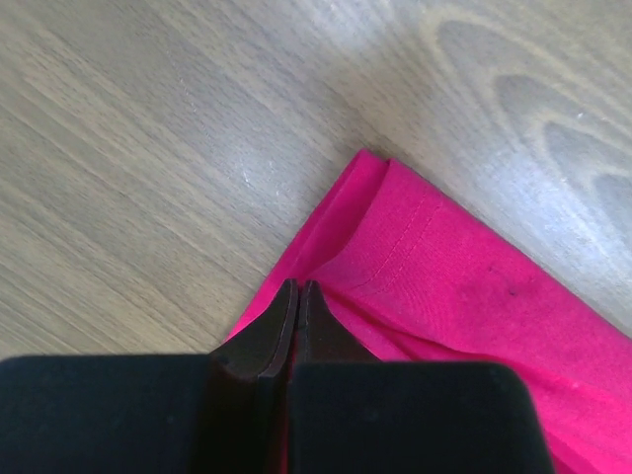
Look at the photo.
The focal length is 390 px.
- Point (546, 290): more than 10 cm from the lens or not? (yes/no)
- Yes.
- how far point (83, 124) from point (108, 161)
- The distance separating point (83, 124) and point (108, 161) is roughly 1.6 cm.
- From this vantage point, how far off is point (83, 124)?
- The range from the camera to point (83, 124) is 15.3 cm.
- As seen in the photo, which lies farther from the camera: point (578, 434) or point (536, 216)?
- As for point (578, 434) and point (536, 216), the farther away is point (578, 434).
